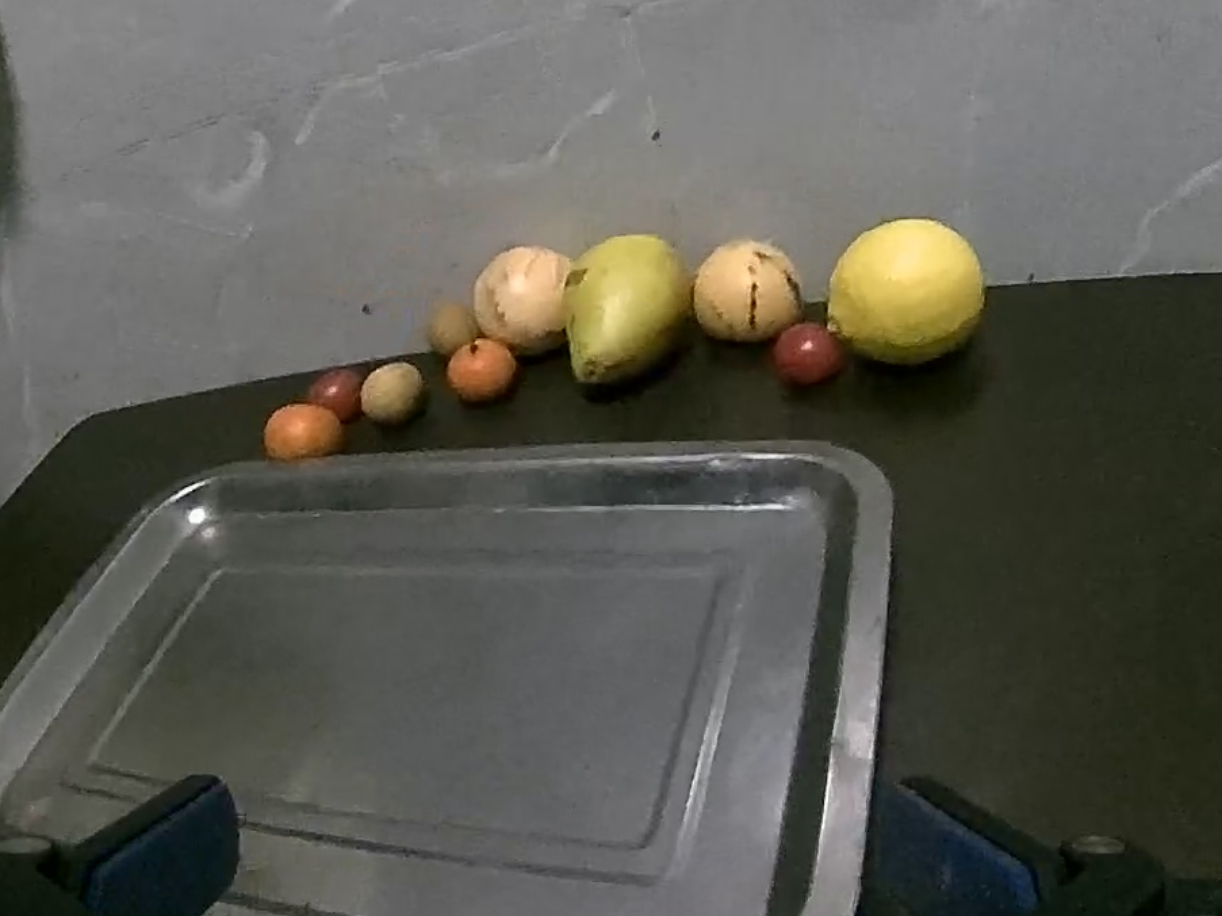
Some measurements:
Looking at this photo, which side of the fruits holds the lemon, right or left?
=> right
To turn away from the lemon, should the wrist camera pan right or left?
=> left
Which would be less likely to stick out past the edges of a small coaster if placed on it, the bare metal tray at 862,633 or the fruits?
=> the fruits
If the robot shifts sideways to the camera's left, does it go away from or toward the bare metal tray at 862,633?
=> away from
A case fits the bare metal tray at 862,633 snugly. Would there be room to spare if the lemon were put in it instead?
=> yes
